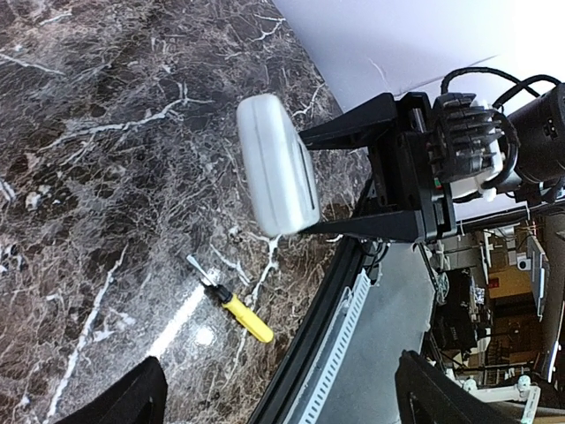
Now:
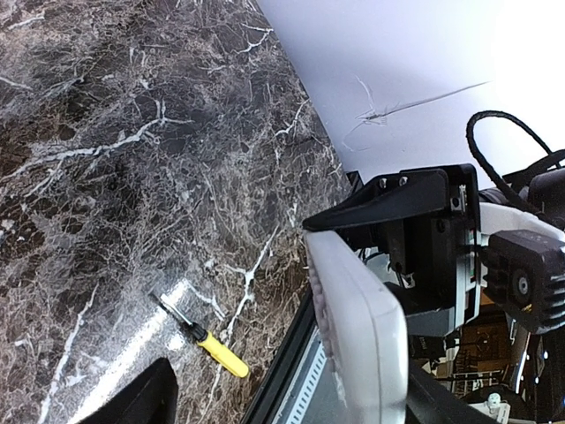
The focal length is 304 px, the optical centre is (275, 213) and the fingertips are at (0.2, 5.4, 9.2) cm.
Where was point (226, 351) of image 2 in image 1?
[251, 314]
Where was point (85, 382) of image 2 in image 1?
[112, 338]
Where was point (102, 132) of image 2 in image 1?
[130, 110]
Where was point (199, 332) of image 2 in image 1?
[223, 293]
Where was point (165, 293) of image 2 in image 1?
[191, 256]
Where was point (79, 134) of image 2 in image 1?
[109, 112]
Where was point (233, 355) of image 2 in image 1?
[258, 319]
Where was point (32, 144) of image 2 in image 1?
[66, 120]
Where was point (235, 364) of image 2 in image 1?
[260, 328]
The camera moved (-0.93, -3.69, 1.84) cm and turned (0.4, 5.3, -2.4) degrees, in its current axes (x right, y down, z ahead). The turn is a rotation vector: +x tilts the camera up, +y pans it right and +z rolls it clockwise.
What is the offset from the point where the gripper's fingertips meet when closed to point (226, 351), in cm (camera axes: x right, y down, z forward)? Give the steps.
In image 1: (251, 314)
Lens distortion: too large to triangulate
Depth ≈ 30.6 cm
Right of the camera ≈ -5.3 cm
Down from the camera ≈ 15.1 cm
From the fingertips = (right, down, depth) − fingertips = (-5.3, 15.1, 30.6) − (0.2, 5.4, 9.2) = (-5.5, 9.7, 21.4) cm
Between the fingers? no
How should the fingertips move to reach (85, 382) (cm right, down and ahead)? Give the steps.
In image 1: (112, 338)
Lens distortion: too large to triangulate
Depth ≈ 19.3 cm
Right of the camera ≈ -16.0 cm
Down from the camera ≈ 14.3 cm
From the fingertips = (right, down, depth) − fingertips = (-16.0, 14.3, 19.3) − (0.2, 5.4, 9.2) = (-16.2, 8.9, 10.1) cm
Between the fingers? no
